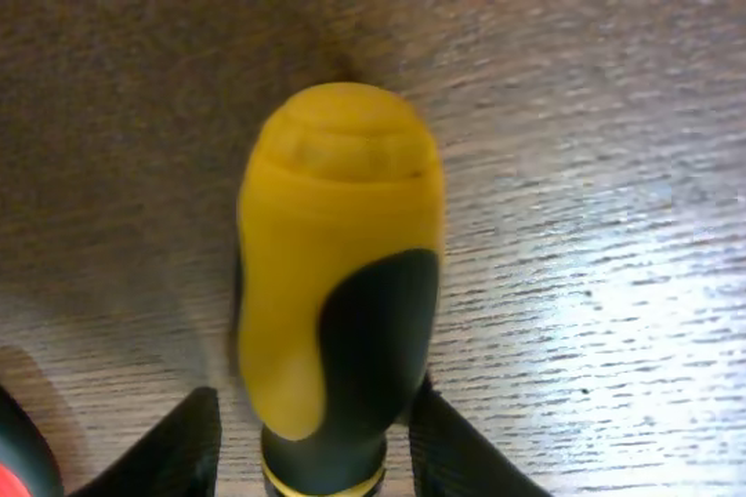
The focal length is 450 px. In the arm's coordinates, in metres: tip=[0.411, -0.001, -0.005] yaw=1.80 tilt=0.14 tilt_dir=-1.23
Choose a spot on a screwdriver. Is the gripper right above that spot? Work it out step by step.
Screwdriver: at (339, 276)
Going straight down, the gripper lands at: (312, 411)
Offset right in the image ≈ 0.006 m
Offset up in the image ≈ 0.039 m
Image right, in the arm's axes = (cos(yaw), sin(yaw)) = (cos(1.80), sin(1.80)) = (-0.227, 0.974)
Image up, in the arm's axes = (-sin(yaw), cos(yaw)) = (-0.974, -0.227)
Move = offset right · image right + offset up · image up = 0.006 · (-0.227, 0.974) + 0.039 · (-0.974, -0.227) = (-0.039, -0.003) m
New position = tip + move = (0.411, -0.001) + (-0.039, -0.003) = (0.372, -0.004) m
Distance to move = √((-0.039)² + (-0.003)²) = 0.039 m
Lined up (within 0.02 m)? 0.039 ≥ 0.02, so no
